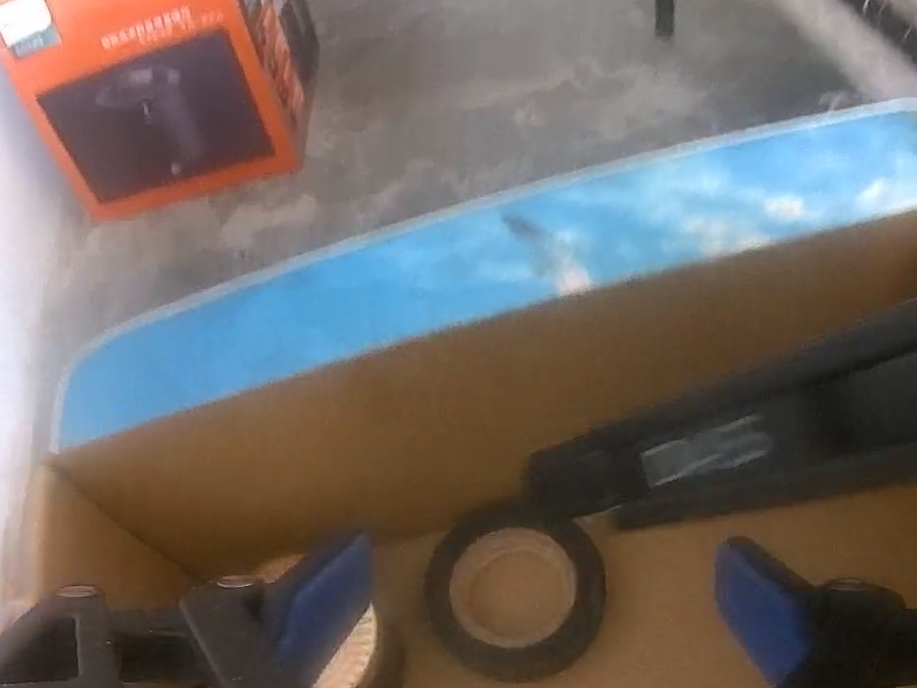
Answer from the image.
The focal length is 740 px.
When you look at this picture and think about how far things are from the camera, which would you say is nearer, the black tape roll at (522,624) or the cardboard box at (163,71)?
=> black tape roll
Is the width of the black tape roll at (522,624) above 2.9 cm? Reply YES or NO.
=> YES
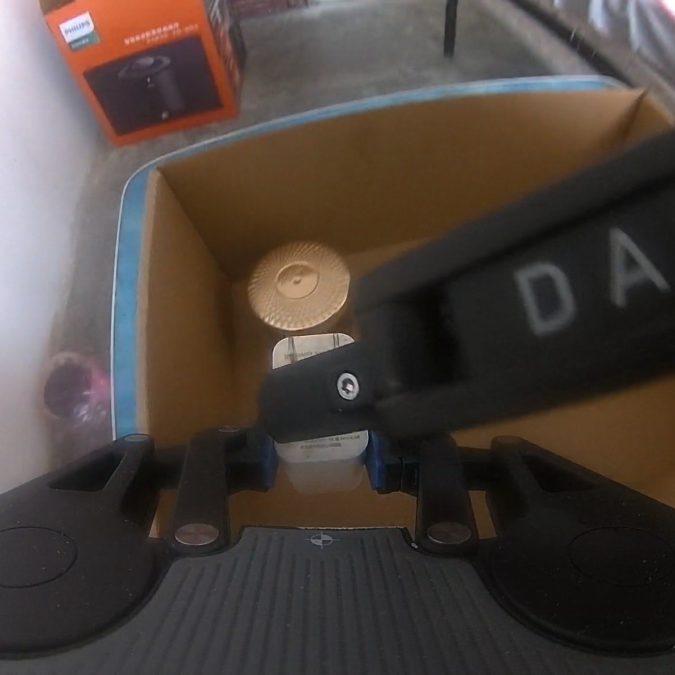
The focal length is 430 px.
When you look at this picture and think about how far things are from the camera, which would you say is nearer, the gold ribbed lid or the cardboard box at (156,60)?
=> gold ribbed lid
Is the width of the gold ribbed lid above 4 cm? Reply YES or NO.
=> YES
